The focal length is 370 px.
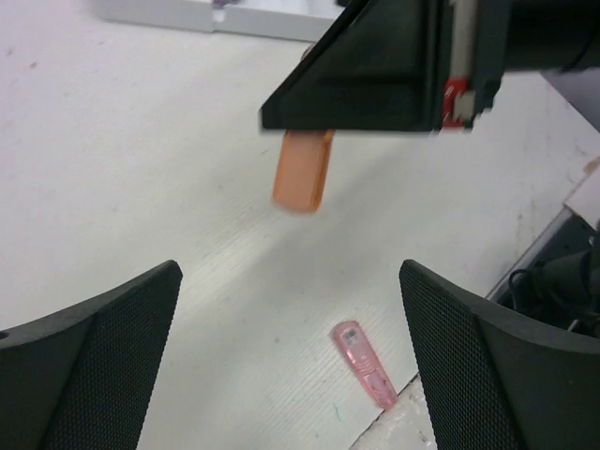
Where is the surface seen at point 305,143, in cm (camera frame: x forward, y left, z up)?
(17.6, 0.0, 4.0)

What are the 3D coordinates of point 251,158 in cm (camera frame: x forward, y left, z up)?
(38.8, 5.7, 7.3)

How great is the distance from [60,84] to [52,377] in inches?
15.75

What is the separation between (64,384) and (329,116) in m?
0.135

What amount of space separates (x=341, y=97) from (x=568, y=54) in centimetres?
8.8

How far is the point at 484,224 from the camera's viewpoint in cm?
41.8

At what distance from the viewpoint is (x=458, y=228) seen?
0.410m

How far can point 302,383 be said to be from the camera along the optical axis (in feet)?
1.086

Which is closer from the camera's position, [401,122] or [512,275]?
[401,122]

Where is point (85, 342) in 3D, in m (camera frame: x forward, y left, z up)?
(0.087, 0.053, -0.028)

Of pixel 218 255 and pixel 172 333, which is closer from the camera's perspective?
pixel 172 333

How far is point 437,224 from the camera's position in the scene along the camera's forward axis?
40.6 cm

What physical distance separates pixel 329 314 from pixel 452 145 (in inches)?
10.12

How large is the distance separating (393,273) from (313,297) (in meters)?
0.089

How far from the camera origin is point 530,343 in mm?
69

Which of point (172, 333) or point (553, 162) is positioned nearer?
point (172, 333)

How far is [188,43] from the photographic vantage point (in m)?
0.416

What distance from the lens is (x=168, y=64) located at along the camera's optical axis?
40.3cm

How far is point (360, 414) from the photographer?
1.089ft

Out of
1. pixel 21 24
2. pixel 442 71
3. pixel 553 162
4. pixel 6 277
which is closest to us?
pixel 442 71

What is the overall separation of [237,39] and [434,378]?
43.3 cm

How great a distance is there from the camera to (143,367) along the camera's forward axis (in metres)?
0.116

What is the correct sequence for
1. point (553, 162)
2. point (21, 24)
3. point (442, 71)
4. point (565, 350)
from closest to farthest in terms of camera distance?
point (565, 350), point (442, 71), point (21, 24), point (553, 162)
